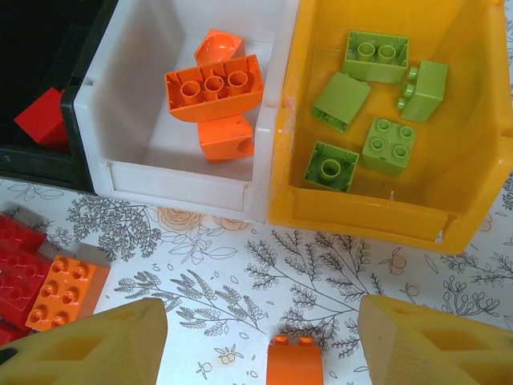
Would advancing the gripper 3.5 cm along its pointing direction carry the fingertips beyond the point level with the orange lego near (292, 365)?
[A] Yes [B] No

[B] No

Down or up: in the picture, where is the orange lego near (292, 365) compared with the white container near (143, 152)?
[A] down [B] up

[A] down

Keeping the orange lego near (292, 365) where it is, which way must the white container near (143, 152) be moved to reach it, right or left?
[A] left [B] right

[B] right

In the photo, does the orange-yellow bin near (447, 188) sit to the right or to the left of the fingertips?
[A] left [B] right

[B] right

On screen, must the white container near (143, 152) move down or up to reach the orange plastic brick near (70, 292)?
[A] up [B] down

[B] down

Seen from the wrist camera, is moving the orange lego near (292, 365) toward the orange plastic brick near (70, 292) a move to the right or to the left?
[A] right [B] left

[B] left

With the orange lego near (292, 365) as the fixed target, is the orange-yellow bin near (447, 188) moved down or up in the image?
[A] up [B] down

[B] down

